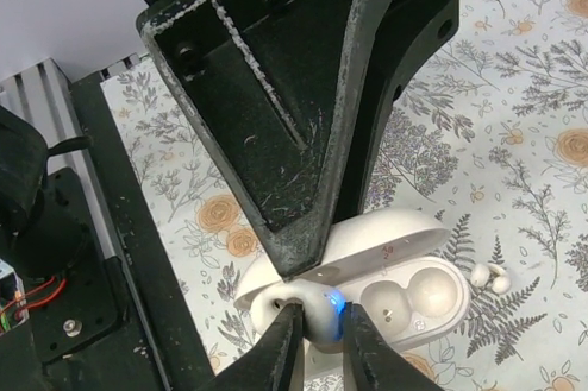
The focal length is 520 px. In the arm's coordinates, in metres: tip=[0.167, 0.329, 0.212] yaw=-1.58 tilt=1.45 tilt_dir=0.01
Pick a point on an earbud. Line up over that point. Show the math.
Earbud: at (321, 300)
Going straight down, the gripper lands at: (322, 316)
Offset right in the picture: about 0.001 m
Offset up in the picture: about 0.001 m
Picture right, in the arm's axes = (cos(yaw), sin(yaw)) = (cos(-1.58), sin(-1.58)) = (-0.009, -1.000)
Picture up, in the arm's axes = (-sin(yaw), cos(yaw)) = (1.000, -0.009)
Move = offset right * picture right + offset up * picture up = 0.001 * (-0.009, -1.000) + 0.001 * (1.000, -0.009) = (0.001, -0.001) m
Target = tip + move = (0.167, 0.329) + (0.001, -0.001) = (0.168, 0.328) m
Distance to move = sqrt(0.001^2 + (-0.001)^2) = 0.001 m
Lined up already (within 0.02 m)? 0.001 < 0.02, so yes
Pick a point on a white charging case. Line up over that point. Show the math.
White charging case: at (410, 288)
Going straight down, the gripper lands at: (322, 316)
Offset right in the picture: about 0.026 m
Offset up in the picture: about 0.008 m
Picture right, in the arm's axes = (cos(yaw), sin(yaw)) = (cos(-1.58), sin(-1.58)) = (-0.009, -1.000)
Picture up, in the arm's axes = (-sin(yaw), cos(yaw)) = (1.000, -0.009)
Move = offset right * picture right + offset up * picture up = 0.026 * (-0.009, -1.000) + 0.008 * (1.000, -0.009) = (0.008, -0.026) m
Target = tip + move = (0.167, 0.329) + (0.008, -0.026) = (0.175, 0.303) m
Distance to move = sqrt(0.008^2 + (-0.026)^2) = 0.027 m
Lined up already (within 0.02 m)? 0.027 >= 0.02, so no
